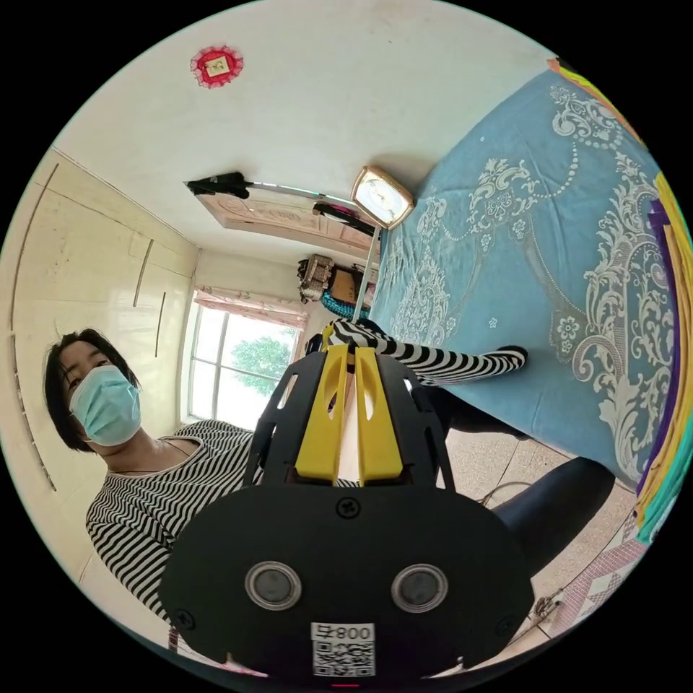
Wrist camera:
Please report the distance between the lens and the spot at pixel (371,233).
Close to 70.7 inches.

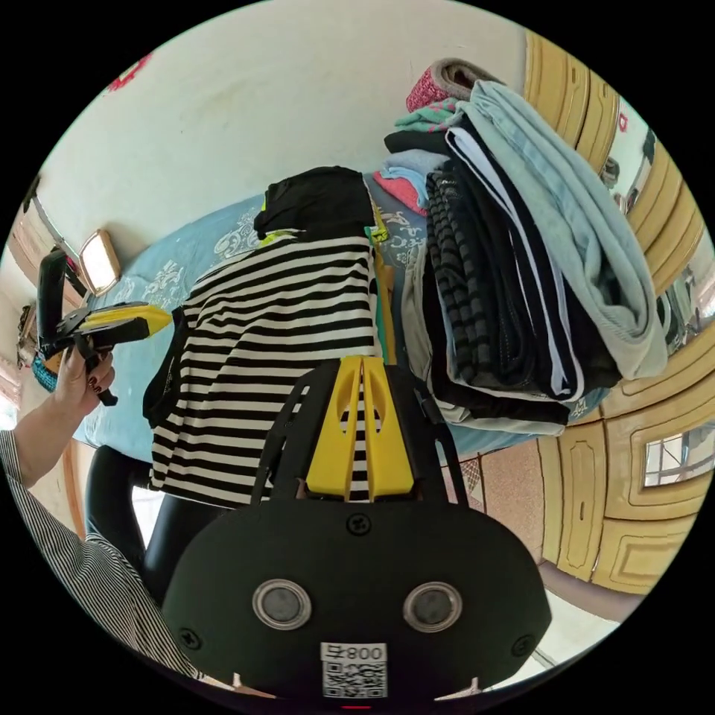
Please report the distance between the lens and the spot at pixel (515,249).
Close to 7.7 inches.

